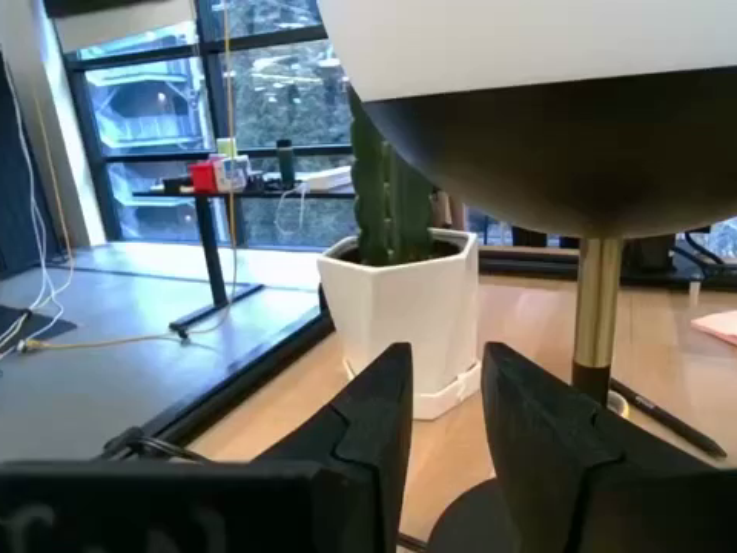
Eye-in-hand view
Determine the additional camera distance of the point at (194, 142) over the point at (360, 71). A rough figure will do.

Roughly 3809mm.

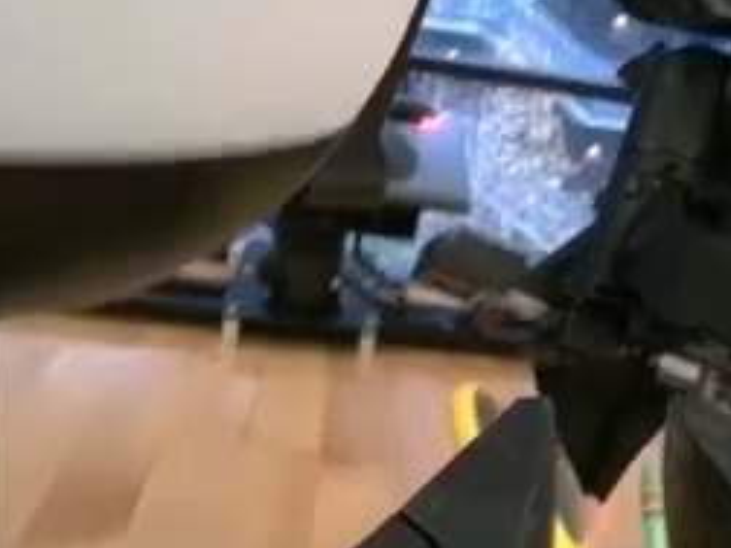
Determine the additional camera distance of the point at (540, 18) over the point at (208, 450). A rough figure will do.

Roughly 2390mm.

